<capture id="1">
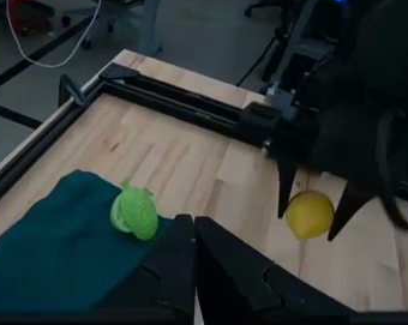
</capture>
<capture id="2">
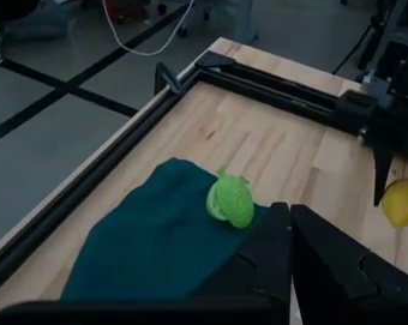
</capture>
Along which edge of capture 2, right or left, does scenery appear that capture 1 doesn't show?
left
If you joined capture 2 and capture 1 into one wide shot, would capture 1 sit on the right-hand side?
yes
